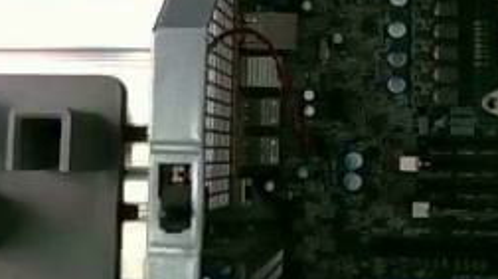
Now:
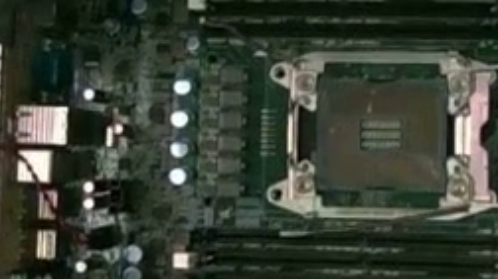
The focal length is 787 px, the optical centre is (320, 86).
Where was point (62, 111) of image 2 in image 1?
[292, 18]
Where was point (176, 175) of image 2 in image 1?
[394, 84]
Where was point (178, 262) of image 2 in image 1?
[405, 165]
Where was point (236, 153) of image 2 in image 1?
[452, 62]
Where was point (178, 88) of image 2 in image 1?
out of view
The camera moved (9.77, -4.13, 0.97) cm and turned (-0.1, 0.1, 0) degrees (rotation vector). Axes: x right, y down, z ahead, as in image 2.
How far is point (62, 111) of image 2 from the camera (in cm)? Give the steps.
In image 1: (292, 18)
Lens distortion: small
Without the rotation = (292, 18) rotated by (0.1, -0.1, 0) degrees = (291, 17)
Parallax in x = 291 − 62 = 229 px
Pixels from centre = 291 − 320 = -29 px
Depth = (focal length × move right − pixels from centre × move ahead) / parallax = (787 × 9.77 − (-29) × 0.97) / 229 = (7688.99 − (-28.13)) / 229 = 7717.12 / 229 = 33.7 cm
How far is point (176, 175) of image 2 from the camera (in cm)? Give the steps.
In image 1: (394, 84)
Lens distortion: small
Without the rotation = (394, 84) rotated by (0.1, -0.1, 0) degrees = (393, 83)
Parallax in x = 393 − 176 = 217 px
Pixels from centre = 393 − 320 = 73 px
Depth = (focal length × move right − pixels from centre × move ahead) / parallax = (787 × 9.77 − 73 × 0.97) / 217 = (7688.99 − 70.81) / 217 = 7618.18 / 217 = 35.1 cm
